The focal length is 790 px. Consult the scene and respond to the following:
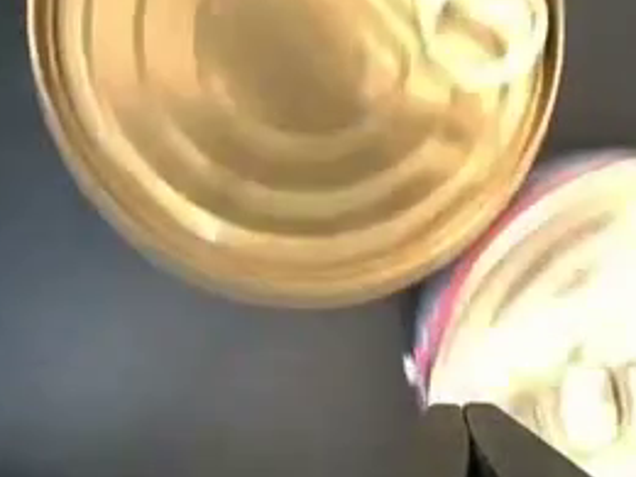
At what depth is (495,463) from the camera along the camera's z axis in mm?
81

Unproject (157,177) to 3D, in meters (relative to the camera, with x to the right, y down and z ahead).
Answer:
(-0.026, -0.010, 0.134)

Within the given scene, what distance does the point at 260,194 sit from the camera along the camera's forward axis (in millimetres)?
136

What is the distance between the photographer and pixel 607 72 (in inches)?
6.54

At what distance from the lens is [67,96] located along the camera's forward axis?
0.131m

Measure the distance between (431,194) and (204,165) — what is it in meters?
0.038

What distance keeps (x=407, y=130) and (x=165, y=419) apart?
9.1 cm

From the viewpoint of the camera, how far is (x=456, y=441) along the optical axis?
0.087 m

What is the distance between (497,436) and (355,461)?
10.2 cm

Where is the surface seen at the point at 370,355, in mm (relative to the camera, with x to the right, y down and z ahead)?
(12, 27, 181)

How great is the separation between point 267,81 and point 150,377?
79 millimetres

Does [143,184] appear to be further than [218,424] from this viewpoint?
No

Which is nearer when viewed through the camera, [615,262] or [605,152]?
[615,262]

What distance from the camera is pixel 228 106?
0.134 metres

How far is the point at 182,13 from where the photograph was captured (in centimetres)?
13.1

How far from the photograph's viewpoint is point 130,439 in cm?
18.3

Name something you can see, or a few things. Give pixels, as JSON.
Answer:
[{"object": "gold tin", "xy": [292, 67]}]
